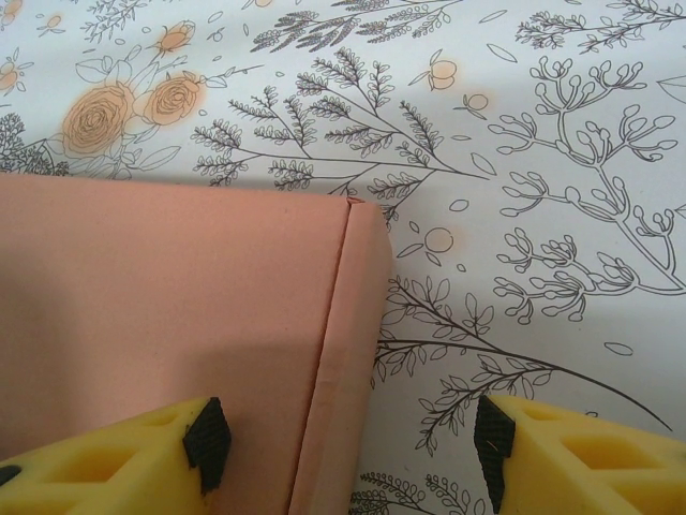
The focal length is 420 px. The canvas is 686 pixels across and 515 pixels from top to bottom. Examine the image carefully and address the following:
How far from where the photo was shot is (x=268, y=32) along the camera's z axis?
18.9 centimetres

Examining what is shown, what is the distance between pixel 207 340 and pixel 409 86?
0.118m

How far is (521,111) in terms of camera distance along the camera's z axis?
145mm

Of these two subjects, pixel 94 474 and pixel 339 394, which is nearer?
pixel 94 474

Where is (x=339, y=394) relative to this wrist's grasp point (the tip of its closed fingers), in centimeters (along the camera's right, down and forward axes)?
(-0.3, -0.3, 0.7)

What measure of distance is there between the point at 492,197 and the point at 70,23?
0.817 ft

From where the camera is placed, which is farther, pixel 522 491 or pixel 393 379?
pixel 393 379

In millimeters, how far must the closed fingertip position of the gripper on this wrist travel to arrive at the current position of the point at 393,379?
36

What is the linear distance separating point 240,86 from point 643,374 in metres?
0.180

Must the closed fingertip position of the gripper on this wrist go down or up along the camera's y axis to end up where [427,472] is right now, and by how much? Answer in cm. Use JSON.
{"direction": "down", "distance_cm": 2.4}

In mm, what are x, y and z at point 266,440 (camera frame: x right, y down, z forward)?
(-18, 42, 96)

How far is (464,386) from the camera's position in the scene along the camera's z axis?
12.1cm

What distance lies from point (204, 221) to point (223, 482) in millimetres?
67

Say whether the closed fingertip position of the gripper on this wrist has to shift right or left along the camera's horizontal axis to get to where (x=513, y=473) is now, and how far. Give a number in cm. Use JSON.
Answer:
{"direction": "right", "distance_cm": 2.9}

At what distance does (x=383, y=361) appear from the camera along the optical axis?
0.423 ft

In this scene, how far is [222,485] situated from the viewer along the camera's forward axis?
0.094 metres

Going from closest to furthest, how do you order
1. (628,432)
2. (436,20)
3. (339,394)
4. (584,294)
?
(628,432) < (339,394) < (584,294) < (436,20)

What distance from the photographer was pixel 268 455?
95mm

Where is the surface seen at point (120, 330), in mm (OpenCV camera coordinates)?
(-61, 20, 112)

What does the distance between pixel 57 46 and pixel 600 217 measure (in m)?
0.276

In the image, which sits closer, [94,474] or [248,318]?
[94,474]

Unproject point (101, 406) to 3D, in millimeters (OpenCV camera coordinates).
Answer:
(-64, 39, 108)

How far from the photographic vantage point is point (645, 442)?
0.067 m

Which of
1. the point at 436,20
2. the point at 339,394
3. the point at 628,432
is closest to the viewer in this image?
the point at 628,432

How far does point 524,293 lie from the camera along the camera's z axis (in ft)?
0.411

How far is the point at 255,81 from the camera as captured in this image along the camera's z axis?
0.594 feet

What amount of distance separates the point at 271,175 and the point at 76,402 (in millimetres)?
98
